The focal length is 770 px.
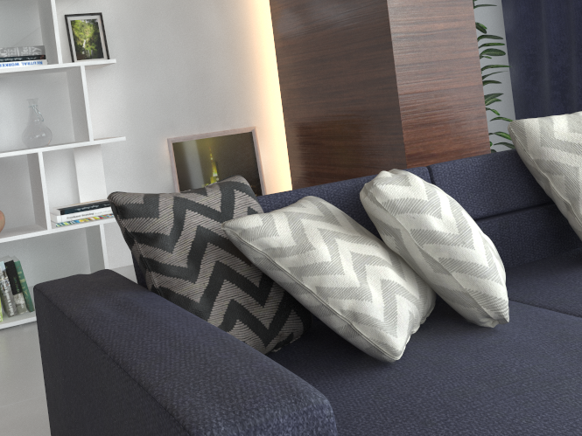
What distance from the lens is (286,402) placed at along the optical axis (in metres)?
0.91

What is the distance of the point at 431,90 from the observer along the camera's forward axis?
127 inches

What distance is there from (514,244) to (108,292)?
1166mm

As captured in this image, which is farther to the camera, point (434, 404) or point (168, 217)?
point (168, 217)

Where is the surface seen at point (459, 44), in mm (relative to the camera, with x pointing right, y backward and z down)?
(731, -3285, -745)

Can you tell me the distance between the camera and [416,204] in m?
1.65

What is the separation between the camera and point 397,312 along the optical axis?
1516mm

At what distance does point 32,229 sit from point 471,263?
7.79 feet

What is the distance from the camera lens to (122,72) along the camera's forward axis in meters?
3.77

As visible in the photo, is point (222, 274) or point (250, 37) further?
point (250, 37)

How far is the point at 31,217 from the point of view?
3642 mm

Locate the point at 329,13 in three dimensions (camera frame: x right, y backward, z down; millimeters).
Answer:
(180, -3489, -943)

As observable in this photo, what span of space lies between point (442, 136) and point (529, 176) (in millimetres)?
1085

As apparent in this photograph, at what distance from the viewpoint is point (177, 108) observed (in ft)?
12.9

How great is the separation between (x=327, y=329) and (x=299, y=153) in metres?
2.30

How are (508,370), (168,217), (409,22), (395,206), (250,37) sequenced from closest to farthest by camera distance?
(508,370) → (168,217) → (395,206) → (409,22) → (250,37)

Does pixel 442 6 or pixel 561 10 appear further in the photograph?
pixel 561 10

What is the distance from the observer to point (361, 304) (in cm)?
148

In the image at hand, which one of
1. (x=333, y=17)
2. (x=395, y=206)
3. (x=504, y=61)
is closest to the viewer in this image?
(x=395, y=206)

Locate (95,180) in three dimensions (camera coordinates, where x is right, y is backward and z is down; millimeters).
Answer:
(-944, -3730, -181)

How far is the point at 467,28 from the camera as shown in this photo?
3299 millimetres

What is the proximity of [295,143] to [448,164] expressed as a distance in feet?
6.48

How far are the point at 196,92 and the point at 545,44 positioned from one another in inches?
82.0
